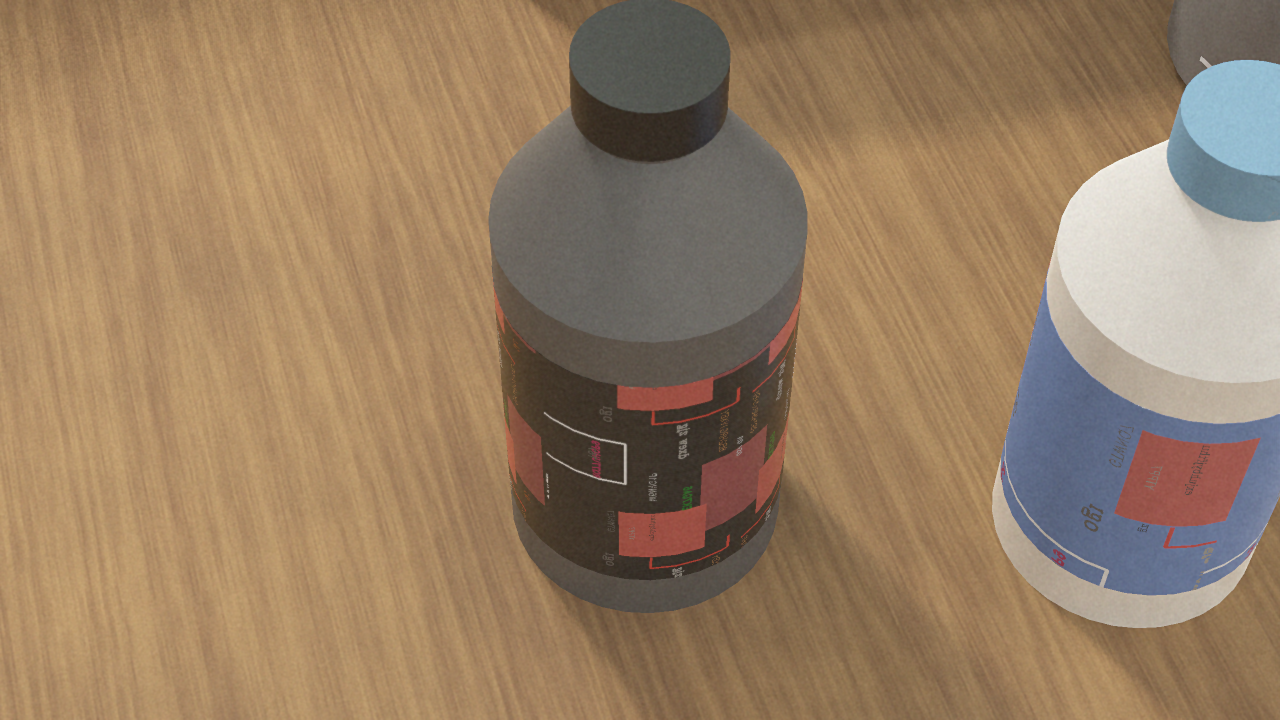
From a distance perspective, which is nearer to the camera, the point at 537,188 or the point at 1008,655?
the point at 537,188

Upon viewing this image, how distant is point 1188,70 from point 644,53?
9.68 inches

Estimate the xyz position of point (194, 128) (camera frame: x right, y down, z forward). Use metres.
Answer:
(-0.124, -0.064, 0.575)

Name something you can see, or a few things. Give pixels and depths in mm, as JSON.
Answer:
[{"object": "bottle", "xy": [1156, 371], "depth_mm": 407}]

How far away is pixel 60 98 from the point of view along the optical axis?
582mm

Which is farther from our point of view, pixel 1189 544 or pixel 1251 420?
pixel 1189 544

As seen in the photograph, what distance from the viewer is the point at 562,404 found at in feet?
1.39

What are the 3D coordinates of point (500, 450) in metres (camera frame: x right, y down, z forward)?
(-0.034, 0.022, 0.510)

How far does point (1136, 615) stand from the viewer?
1.562ft

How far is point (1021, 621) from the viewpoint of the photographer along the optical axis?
481 mm

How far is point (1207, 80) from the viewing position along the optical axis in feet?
1.29

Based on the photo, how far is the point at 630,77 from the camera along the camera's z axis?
37.9cm

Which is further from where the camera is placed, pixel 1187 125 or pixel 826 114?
pixel 826 114

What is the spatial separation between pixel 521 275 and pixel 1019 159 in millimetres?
211

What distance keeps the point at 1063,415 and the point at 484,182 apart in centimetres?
19.2

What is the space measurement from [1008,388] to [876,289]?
0.04 m

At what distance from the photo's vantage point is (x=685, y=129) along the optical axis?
1.245 ft

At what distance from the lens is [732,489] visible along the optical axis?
0.45 meters
